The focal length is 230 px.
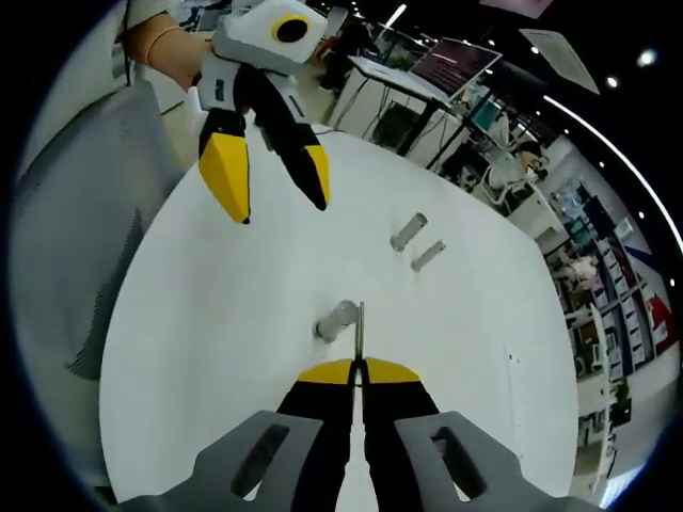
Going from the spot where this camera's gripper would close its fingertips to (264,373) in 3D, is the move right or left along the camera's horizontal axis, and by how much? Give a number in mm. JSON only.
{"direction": "left", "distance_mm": 84}

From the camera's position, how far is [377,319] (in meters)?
0.253

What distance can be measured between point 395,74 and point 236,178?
2.295ft

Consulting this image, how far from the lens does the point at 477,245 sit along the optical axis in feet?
1.495

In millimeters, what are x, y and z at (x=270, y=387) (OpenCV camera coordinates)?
(-73, 114, 168)

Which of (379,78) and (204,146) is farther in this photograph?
(379,78)

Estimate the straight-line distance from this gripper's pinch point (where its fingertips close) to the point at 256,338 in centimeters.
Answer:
11.2

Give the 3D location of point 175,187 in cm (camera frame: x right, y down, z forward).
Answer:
(-24.3, -9.9, 22.6)

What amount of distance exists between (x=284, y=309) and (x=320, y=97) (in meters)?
3.201

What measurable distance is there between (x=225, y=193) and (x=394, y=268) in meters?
0.248

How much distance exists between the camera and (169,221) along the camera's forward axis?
0.197 meters

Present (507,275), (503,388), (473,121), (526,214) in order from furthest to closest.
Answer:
(526,214) > (473,121) > (507,275) > (503,388)

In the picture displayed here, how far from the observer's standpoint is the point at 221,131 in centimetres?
8.7

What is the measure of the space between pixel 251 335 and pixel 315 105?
2.857m

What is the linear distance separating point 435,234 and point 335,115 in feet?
6.147

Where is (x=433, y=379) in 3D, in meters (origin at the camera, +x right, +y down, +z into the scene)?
(0.099, 0.147, 0.238)

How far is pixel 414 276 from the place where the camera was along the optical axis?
31.4 centimetres

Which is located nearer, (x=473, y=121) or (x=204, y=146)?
(x=204, y=146)

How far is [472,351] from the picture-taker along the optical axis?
0.287 m

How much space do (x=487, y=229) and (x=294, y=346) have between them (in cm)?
55.7

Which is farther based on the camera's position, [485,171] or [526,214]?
[526,214]

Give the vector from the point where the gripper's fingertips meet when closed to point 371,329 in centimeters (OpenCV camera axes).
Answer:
(1.7, 1.5, 11.8)

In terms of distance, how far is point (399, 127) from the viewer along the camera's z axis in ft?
6.000

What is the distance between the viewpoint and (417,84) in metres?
0.507

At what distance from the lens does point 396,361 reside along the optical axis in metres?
0.233

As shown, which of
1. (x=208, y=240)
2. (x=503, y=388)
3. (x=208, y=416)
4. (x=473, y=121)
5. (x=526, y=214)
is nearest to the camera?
(x=208, y=416)

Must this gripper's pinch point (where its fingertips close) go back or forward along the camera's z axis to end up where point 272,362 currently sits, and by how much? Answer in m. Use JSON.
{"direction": "forward", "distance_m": 0.056}
